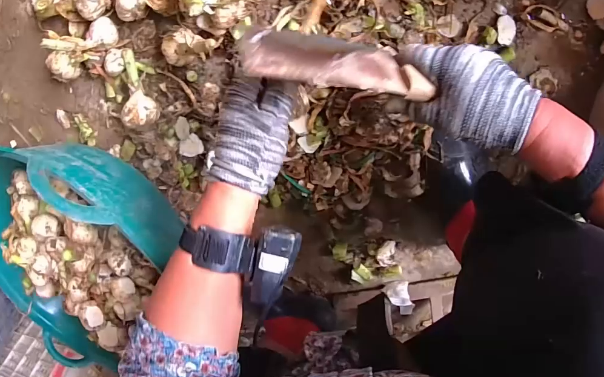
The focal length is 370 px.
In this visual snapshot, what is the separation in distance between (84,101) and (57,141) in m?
0.11

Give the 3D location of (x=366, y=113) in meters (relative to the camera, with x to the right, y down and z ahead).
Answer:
(0.075, -0.088, 0.427)

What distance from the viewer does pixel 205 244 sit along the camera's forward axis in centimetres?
30.2

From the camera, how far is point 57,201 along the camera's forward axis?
34.5 centimetres

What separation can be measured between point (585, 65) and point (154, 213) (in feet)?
2.14

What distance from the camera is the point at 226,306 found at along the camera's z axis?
0.32 metres

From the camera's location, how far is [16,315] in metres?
0.84

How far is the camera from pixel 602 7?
33.6 centimetres

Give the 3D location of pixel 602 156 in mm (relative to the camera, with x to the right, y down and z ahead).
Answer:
(242, -21, 228)

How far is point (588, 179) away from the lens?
0.762 ft

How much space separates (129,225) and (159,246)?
47mm

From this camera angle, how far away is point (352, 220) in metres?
0.57

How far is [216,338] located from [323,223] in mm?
316

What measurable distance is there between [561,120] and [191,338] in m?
0.36

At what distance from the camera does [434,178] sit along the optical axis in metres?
0.49

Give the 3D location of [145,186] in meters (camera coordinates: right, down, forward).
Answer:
(-0.241, 0.000, 0.540)

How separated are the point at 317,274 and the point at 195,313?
386mm

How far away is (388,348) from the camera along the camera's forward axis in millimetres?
309
